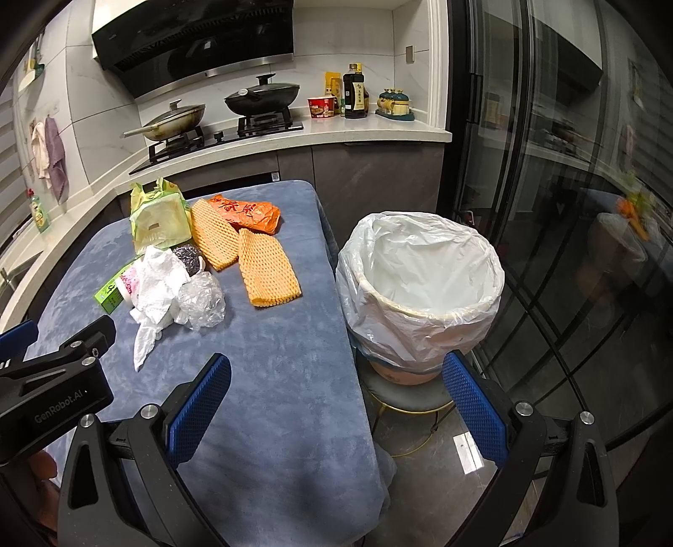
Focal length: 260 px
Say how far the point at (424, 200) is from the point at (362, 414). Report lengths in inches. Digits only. 38.3
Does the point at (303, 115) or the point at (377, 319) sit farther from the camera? point at (303, 115)
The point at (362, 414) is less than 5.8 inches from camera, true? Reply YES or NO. NO
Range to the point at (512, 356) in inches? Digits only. 29.1
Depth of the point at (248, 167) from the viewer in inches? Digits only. 31.5
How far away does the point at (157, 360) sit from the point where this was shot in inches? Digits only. 9.9
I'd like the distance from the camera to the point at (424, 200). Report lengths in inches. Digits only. 39.6
